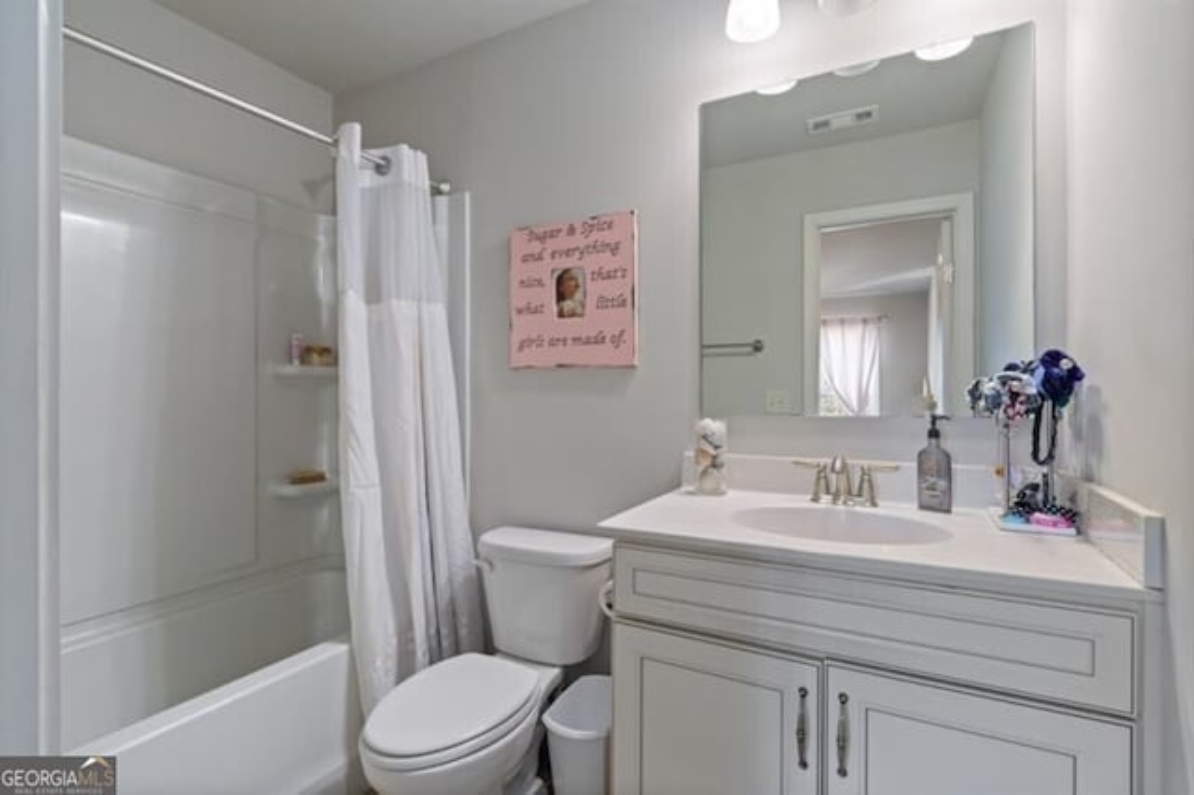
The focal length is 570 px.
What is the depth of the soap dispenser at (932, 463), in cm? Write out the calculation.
Edges: (933, 414), (935, 512)
Physical size ≈ 23.3 cm
Apparent size = √((935 - 933)² + (512 - 414)²) = 98 px
Depth = focal length · physical size / apparent size = 570 · 23.3 / 98 = 135.5 cm
